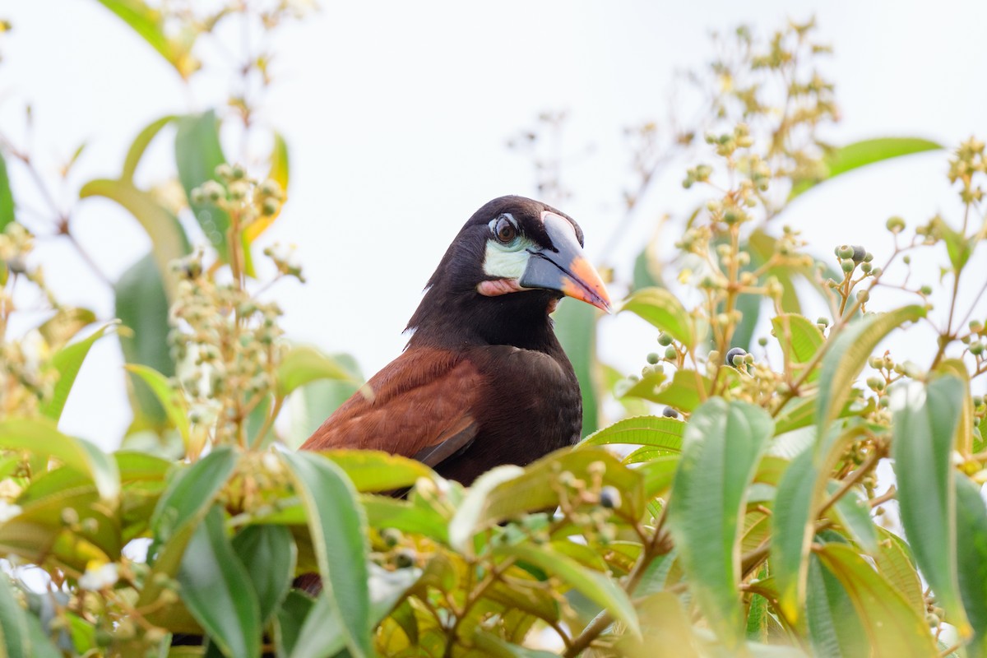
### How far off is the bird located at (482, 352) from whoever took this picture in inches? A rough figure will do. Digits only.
36

